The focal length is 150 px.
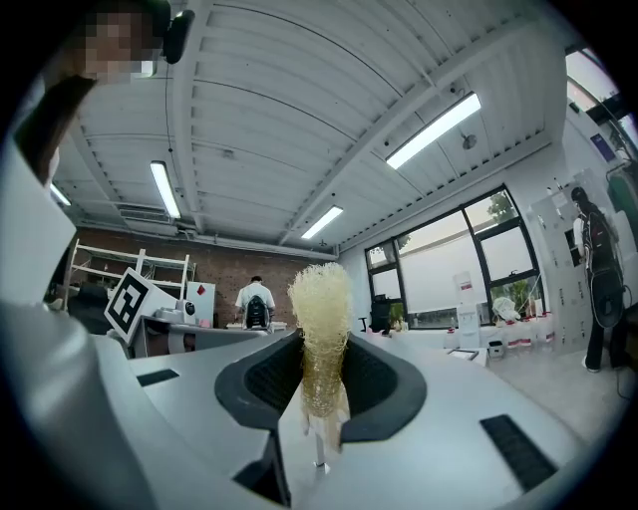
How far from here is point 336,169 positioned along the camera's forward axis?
1.939 metres

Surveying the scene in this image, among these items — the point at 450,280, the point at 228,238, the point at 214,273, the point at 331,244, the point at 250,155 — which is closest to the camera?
the point at 250,155

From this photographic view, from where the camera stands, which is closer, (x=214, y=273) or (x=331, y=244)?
(x=214, y=273)

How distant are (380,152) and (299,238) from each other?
290.1 cm

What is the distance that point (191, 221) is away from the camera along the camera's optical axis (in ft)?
8.909

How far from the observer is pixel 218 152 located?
5.039 ft

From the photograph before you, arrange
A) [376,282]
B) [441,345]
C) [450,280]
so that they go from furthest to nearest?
[376,282] → [450,280] → [441,345]

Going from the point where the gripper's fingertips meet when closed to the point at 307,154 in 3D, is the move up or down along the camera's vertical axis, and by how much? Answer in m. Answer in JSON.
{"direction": "up", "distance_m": 1.417}

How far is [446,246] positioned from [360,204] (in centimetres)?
197.9

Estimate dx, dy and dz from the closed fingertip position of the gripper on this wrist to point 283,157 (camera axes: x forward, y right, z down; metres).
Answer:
(1.699, -0.516, -1.393)

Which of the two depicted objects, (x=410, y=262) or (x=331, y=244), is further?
(x=331, y=244)

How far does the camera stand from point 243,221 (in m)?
3.086

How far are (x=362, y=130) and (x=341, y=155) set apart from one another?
0.440 m

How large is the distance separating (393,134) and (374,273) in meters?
3.321

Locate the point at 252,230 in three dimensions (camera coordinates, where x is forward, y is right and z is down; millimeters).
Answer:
(3501, -1713, -628)

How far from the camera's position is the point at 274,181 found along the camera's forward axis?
219.9 cm

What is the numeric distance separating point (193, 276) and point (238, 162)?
8.655 ft

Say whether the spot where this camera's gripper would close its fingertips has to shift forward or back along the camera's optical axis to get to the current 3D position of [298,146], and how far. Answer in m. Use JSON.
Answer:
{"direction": "forward", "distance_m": 1.565}

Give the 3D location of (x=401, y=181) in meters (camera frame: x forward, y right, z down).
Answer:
(2.308, 1.393, -1.306)

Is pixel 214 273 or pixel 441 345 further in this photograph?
pixel 214 273

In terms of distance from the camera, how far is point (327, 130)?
1.492 m

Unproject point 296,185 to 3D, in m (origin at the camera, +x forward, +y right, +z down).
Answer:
(2.333, -0.419, -1.162)

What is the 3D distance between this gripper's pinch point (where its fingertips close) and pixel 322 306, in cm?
3.1

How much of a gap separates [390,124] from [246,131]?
1.618 meters

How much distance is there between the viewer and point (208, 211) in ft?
8.588

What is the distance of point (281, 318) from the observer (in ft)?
11.951

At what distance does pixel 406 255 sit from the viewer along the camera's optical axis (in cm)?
333.8
